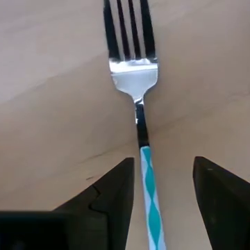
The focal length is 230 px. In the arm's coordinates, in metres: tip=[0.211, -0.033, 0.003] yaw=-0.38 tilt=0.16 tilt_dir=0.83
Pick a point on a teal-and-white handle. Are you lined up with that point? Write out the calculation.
Teal-and-white handle: at (148, 182)
Spot straight below the gripper: (155, 157)
Offset right in the image ≈ -0.003 m
Offset up in the image ≈ -0.013 m
Image right, in the arm's axes = (cos(yaw), sin(yaw)) = (cos(-0.38), sin(-0.38)) = (0.929, -0.371)
Image up, in the arm's axes = (-sin(yaw), cos(yaw)) = (0.371, 0.929)
Move = offset right * image right + offset up * image up = -0.003 * (0.929, -0.371) + (-0.013) * (0.371, 0.929) = (-0.008, -0.011) m
Target = tip + move = (0.211, -0.033) + (-0.008, -0.011) = (0.203, -0.044) m
Length of the move = sqrt((-0.008)^2 + (-0.011)^2) = 0.014 m
Lined up (within 0.02 m)? 0.014 < 0.02, so yes
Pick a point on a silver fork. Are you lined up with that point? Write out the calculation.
Silver fork: at (134, 69)
Spot straight below the gripper: (155, 157)
Offset right in the image ≈ -0.011 m
Offset up in the image ≈ 0.047 m
Image right, in the arm's axes = (cos(yaw), sin(yaw)) = (cos(-0.38), sin(-0.38)) = (0.929, -0.371)
Image up, in the arm's axes = (-sin(yaw), cos(yaw)) = (0.371, 0.929)
Move = offset right * image right + offset up * image up = -0.011 * (0.929, -0.371) + 0.047 * (0.371, 0.929) = (0.007, 0.048) m
Target = tip + move = (0.211, -0.033) + (0.007, 0.048) = (0.218, 0.015) m
Length of the move = sqrt(0.007^2 + 0.048^2) = 0.049 m
Lined up (within 0.02 m)? 0.049 >= 0.02, so no
